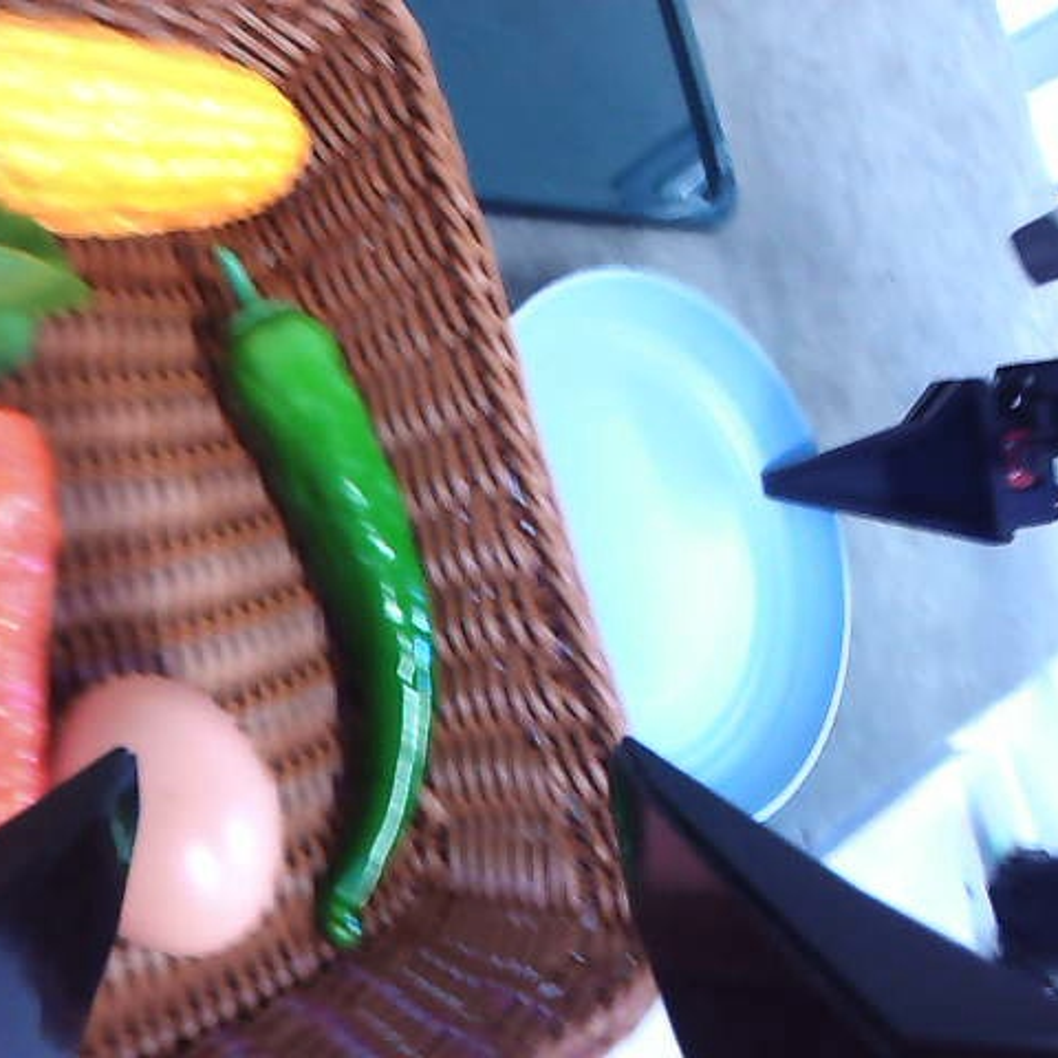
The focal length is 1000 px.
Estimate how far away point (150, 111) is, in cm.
22.7
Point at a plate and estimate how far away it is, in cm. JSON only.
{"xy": [662, 408], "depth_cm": 40.8}
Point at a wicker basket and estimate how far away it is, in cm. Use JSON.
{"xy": [501, 953], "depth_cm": 26.5}
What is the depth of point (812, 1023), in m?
0.079
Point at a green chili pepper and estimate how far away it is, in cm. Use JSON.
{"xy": [296, 397], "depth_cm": 25.3}
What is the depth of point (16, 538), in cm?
19.9
